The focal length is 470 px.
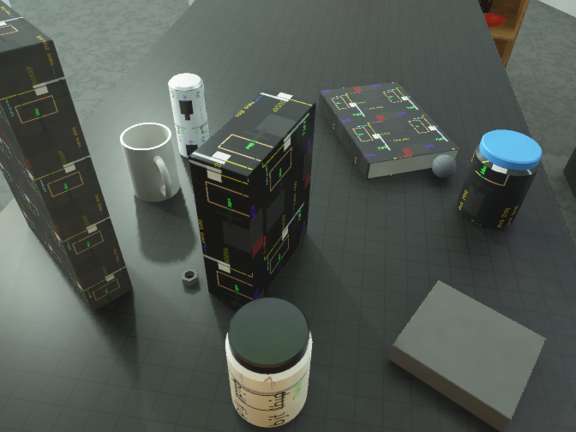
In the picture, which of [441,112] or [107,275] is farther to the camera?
[441,112]

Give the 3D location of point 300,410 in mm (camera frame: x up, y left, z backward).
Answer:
(-200, -13, -484)

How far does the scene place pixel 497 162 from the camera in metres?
0.629

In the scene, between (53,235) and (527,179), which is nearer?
(53,235)

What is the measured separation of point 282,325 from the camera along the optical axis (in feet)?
1.405

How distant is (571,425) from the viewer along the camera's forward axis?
48.3cm

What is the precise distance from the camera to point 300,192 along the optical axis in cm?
59.5

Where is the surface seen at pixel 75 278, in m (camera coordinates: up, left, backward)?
(-0.071, 0.242, -0.547)

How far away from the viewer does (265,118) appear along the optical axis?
0.509 meters

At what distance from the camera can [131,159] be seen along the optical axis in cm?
67.6

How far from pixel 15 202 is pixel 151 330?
33.1cm

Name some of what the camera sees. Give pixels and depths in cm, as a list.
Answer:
- jar (499, 177): 63.6 cm
- box (33, 137): 41.7 cm
- ball (444, 166): 75.9 cm

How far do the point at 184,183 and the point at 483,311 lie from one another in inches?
18.86

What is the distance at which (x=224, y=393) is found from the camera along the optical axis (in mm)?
505

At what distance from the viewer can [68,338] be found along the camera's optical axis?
0.551 m

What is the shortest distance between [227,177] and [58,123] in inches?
6.08

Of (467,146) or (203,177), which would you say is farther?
(467,146)

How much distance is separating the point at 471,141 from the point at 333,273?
43.3 cm
